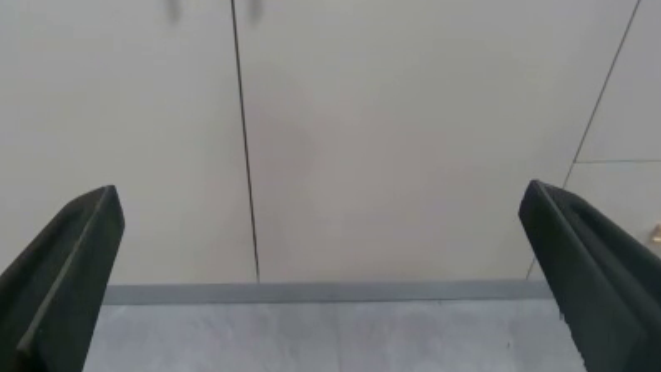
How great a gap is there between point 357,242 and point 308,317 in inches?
8.16

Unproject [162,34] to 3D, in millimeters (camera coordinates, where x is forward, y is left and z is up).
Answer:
(565, 178, 159)

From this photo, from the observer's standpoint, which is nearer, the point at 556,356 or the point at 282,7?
the point at 282,7

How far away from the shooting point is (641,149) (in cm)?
72.8

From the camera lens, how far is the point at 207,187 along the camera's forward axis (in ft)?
2.318

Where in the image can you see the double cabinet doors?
(237, 85)

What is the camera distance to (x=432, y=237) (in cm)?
81.0

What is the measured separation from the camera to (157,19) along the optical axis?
0.554 meters

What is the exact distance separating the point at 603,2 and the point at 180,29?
43.9 cm

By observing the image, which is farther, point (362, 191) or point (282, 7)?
point (362, 191)

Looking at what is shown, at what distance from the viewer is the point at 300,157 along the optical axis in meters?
0.688

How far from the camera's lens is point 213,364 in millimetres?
857

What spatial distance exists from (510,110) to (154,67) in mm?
417

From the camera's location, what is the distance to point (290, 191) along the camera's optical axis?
72.5 cm

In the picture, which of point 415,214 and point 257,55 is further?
point 415,214

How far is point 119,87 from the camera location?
598mm

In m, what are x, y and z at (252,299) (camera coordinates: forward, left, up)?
(0.912, 0.136, -0.195)

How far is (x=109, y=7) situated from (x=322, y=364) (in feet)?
2.005
